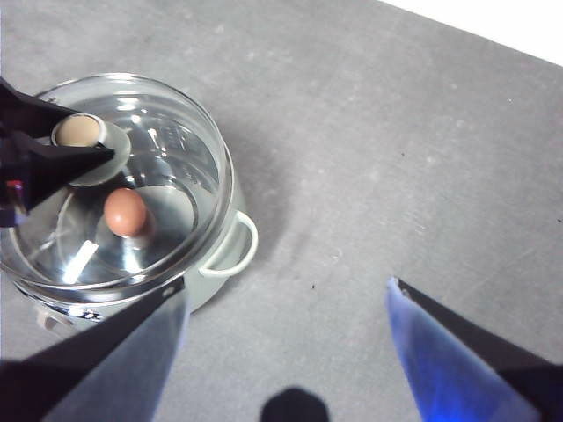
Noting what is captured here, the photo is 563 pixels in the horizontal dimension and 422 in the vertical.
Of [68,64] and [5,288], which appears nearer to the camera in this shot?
[5,288]

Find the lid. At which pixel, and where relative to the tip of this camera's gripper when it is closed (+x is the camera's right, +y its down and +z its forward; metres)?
(180, 146), offset (-0.128, -0.101, 0.337)

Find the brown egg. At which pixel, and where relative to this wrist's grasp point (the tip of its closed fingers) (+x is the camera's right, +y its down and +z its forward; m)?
(125, 211), offset (-0.175, -0.024, 0.294)

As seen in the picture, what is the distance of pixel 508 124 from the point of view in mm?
596

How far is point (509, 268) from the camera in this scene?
0.503 m

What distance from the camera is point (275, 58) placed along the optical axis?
2.121 feet

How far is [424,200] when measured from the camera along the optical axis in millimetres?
542

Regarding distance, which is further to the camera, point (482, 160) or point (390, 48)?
point (390, 48)

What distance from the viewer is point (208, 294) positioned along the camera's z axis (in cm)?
44.3

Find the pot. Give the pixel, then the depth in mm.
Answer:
(230, 256), 402 mm

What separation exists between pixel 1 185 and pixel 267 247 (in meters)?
0.294

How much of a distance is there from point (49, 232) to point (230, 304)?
22.0 cm

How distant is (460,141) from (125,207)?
464mm

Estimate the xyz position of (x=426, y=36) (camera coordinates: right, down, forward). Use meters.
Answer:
(0.232, -0.292, 0.672)

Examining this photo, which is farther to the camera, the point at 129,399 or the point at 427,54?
the point at 427,54

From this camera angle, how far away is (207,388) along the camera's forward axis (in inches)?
17.36

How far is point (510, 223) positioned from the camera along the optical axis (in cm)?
52.9

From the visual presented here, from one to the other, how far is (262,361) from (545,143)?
0.505m

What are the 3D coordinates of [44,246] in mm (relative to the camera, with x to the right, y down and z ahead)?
(-264, 40, 432)

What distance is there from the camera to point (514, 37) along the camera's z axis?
0.655m
